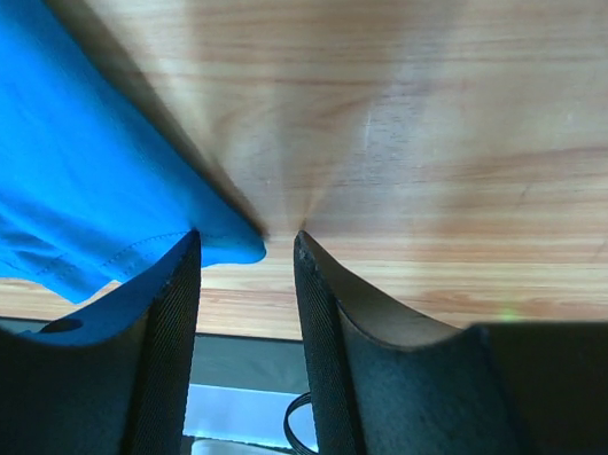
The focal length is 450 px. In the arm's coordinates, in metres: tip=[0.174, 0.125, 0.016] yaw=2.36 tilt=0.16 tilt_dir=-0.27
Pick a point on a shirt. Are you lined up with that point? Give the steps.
Shirt: pixel (16, 135)
Where the gripper would land: (247, 239)
Offset right in the picture ≈ -0.061 m
Offset up in the picture ≈ 0.047 m
Picture right, in the arm's axes = (cos(yaw), sin(yaw)) = (cos(2.36), sin(2.36)) = (-0.710, 0.704)
Picture up, in the arm's axes = (-sin(yaw), cos(yaw)) = (-0.704, -0.710)
Move = offset right × picture right + offset up × picture up = -0.061 × (-0.710, 0.704) + 0.047 × (-0.704, -0.710) = (0.010, -0.076) m
Target = tip + move = (0.174, 0.125) + (0.010, -0.076) = (0.184, 0.049) m
Length of the move = √(0.010² + (-0.076)²) = 0.077 m
Lined up (within 0.02 m)? 0.077 ≥ 0.02, so no
